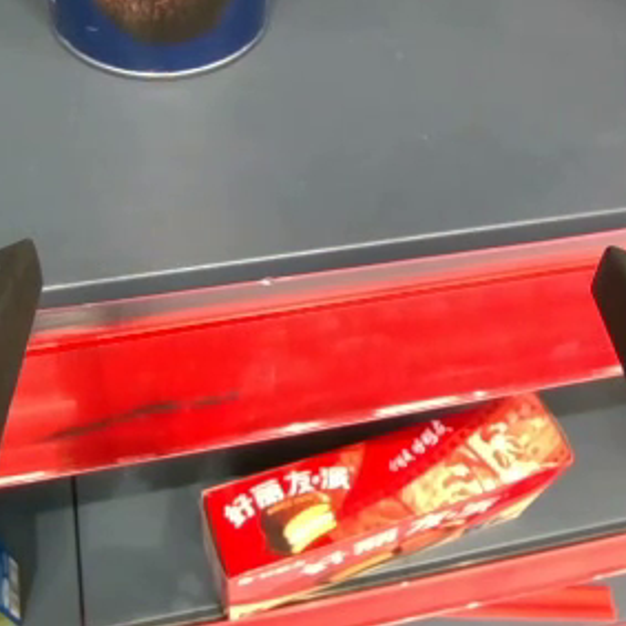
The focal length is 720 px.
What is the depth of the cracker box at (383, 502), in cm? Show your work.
Physical size: about 23.0 cm
Opposite edges: (214, 556), (568, 444)
Size in the image = sqrt((568 - 214)^2 + (556 - 444)^2) = 371 px
Distance = focal length * physical size / size in the image = 720 * 23.0 / 371 = 44.6 cm
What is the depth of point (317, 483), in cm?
44.1
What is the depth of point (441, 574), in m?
0.516
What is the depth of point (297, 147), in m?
0.195
